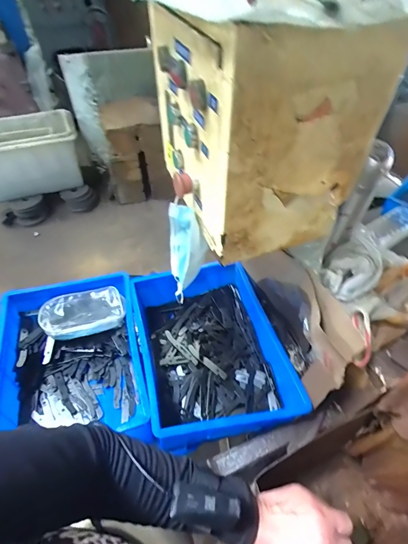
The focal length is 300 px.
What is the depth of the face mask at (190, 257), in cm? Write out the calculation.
Endpoints: (176, 198), (181, 303)
Actual span: about 19.0 cm
Span in pixels = sqrt((181 - 176)^2 + (303 - 198)^2) = 105 px
Depth = focal length * actual span / span in pixels = 300 * 19.0 / 105 = 54.3 cm
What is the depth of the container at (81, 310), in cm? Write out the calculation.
Endpoints: (37, 322), (124, 304)
Actual span: about 22.5 cm
Span in pixels = sqrt((124 - 37)^2 + (322 - 304)^2) = 89 px
Depth = focal length * actual span / span in pixels = 300 * 22.5 / 89 = 75.8 cm
